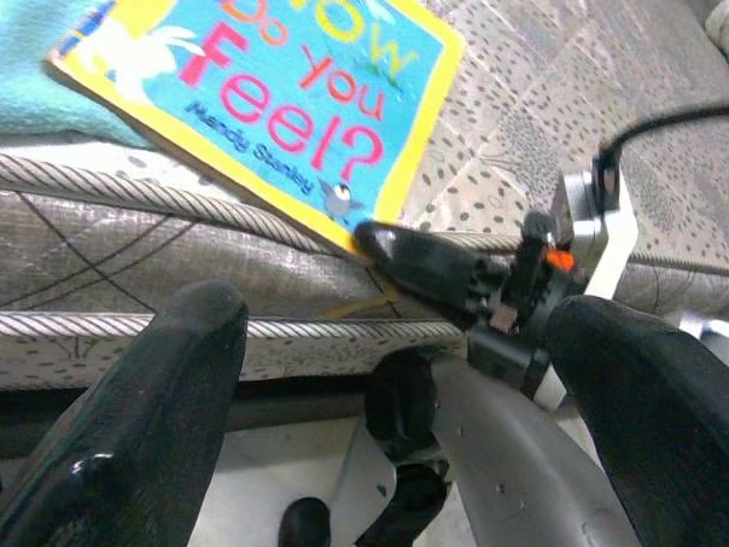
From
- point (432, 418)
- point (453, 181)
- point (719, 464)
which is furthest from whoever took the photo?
point (432, 418)

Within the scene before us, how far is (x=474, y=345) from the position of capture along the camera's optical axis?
254mm

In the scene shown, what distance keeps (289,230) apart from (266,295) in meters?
0.038

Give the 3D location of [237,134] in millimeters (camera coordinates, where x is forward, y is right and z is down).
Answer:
(227, -58, -64)

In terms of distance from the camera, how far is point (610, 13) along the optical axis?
65.8cm

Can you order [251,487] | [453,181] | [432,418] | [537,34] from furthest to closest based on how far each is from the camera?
[251,487] → [537,34] → [432,418] → [453,181]

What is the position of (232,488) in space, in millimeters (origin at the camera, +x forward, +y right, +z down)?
(587, -158, 257)

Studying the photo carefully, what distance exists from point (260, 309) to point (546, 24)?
1.529 feet

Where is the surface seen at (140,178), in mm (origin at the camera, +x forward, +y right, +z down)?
(203, -92, -39)

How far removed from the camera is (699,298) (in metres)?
0.469

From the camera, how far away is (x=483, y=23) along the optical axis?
1.478 ft

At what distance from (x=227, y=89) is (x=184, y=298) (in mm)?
174

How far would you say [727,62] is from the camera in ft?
3.070

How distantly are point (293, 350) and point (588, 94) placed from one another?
1.317 feet

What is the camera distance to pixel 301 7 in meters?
0.293

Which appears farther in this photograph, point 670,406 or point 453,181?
point 453,181

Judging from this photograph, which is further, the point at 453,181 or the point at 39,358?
the point at 453,181

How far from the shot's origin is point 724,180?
23.44 inches

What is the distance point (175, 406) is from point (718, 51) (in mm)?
1213

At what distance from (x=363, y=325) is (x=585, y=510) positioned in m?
0.157

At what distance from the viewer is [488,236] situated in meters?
0.306

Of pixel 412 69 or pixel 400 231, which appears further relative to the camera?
pixel 412 69

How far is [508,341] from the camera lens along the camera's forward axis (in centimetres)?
24.4
